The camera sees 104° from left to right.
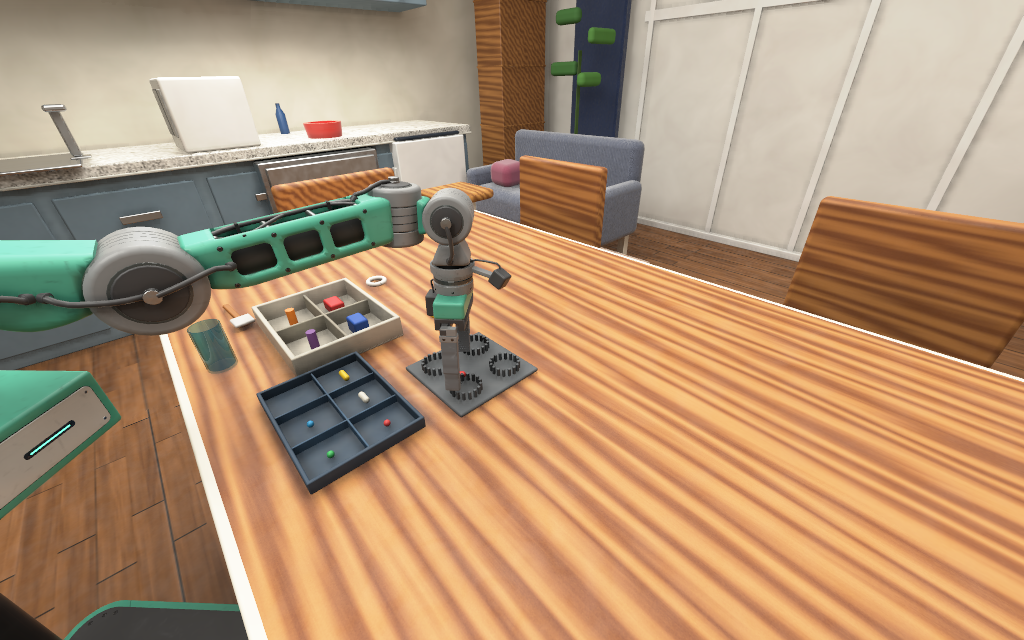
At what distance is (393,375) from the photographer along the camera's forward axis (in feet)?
2.486

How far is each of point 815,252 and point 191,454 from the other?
2.216m

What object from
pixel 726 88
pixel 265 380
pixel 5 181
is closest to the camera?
pixel 265 380

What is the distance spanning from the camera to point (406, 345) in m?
0.843

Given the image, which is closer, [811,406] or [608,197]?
[811,406]

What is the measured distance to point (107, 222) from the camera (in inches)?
81.97

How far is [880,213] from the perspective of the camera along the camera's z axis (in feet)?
3.066

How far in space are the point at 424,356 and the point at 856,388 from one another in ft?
2.554

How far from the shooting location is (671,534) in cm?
48.3

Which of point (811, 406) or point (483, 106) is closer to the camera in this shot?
point (811, 406)

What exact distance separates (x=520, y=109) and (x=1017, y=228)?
362.2cm

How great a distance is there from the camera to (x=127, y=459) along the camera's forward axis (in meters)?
1.554

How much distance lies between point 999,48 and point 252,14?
4369mm

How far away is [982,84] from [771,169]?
3.338 feet

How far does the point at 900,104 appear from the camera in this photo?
7.736ft

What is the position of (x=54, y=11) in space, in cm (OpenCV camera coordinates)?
(-252.1, -170.0, 222.3)

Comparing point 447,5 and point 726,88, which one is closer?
point 726,88

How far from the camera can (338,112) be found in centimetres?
334.8

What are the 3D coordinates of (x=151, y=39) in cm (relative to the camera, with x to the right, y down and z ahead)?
(-223.5, -173.9, 250.2)

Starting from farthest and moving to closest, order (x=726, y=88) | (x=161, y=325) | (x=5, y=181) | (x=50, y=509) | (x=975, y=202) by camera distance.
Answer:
(x=726, y=88) → (x=975, y=202) → (x=5, y=181) → (x=50, y=509) → (x=161, y=325)

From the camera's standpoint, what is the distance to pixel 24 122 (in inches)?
90.22

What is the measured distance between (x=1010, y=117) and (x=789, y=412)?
2.838 metres

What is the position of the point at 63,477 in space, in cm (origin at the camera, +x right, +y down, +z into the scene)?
(-165.5, 58.1, 148.9)
